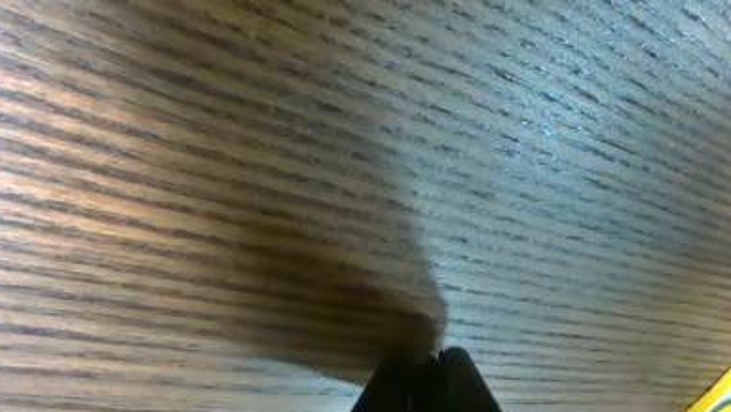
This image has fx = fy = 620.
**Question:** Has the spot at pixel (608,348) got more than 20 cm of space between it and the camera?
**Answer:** no

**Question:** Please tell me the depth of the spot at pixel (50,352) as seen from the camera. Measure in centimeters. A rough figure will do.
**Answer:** 8 cm

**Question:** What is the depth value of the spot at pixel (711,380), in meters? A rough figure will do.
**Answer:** 0.14 m

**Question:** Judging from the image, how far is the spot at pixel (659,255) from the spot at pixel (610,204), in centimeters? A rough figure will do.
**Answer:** 2 cm

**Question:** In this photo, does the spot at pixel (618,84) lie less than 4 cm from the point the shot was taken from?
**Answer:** no

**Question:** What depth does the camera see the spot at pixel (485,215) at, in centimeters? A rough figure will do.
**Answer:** 9 cm

